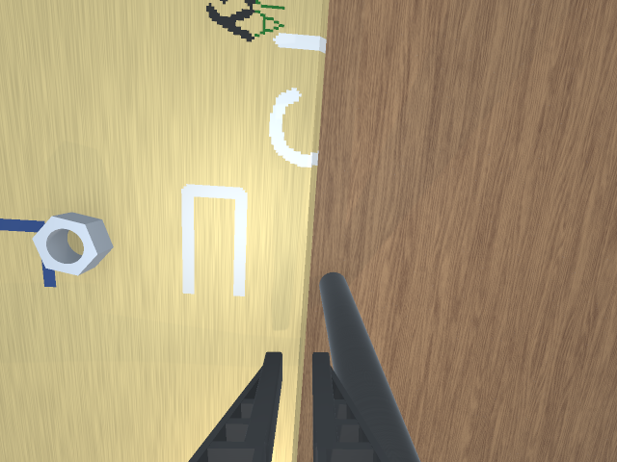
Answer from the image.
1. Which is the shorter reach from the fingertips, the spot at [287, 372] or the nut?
spot at [287, 372]
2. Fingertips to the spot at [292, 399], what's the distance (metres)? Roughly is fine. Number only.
0.02
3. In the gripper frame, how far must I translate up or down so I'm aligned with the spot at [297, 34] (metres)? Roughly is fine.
0.10 up
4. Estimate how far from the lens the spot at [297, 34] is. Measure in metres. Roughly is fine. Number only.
0.09
